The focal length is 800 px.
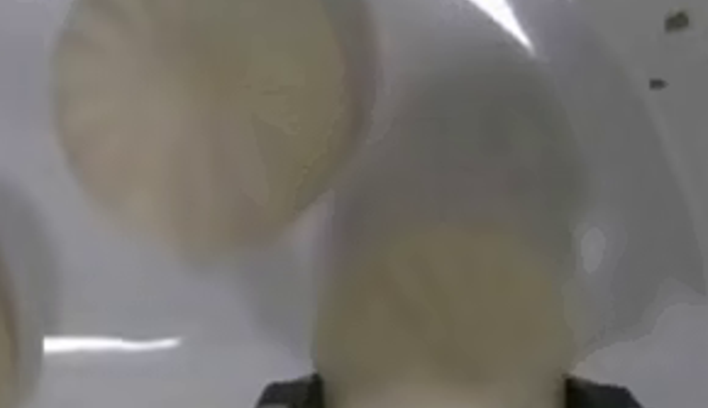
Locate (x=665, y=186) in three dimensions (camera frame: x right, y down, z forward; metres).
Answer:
(0.095, -0.005, 0.238)

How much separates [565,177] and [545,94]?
0.086ft

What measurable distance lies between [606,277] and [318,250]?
89 millimetres

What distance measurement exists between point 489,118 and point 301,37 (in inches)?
2.47

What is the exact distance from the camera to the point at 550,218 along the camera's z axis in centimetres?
24.2

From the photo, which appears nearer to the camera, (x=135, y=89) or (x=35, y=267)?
(x=135, y=89)

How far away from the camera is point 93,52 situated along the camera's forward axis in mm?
213

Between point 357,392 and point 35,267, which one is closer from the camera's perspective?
point 357,392

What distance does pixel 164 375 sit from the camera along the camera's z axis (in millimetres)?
242

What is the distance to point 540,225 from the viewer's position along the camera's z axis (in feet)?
0.794

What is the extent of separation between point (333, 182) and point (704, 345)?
12.9 cm

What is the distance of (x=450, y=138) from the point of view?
0.240 meters

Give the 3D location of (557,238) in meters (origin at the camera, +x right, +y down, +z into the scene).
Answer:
(0.063, 0.010, 0.243)

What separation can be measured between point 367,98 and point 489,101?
3.6 centimetres

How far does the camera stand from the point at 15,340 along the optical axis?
0.238 meters

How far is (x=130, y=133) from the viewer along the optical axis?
0.212m

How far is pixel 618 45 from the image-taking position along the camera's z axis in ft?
0.816

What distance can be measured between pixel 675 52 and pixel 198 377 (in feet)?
0.591

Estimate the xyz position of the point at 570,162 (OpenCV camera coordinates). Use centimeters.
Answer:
(6.6, -1.3, 23.9)

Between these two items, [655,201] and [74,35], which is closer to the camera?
[74,35]

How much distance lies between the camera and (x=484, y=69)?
235 millimetres
